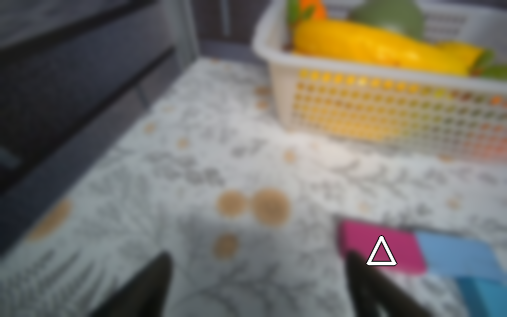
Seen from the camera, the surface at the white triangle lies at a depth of 146 millimetres.
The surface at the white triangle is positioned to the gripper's right.
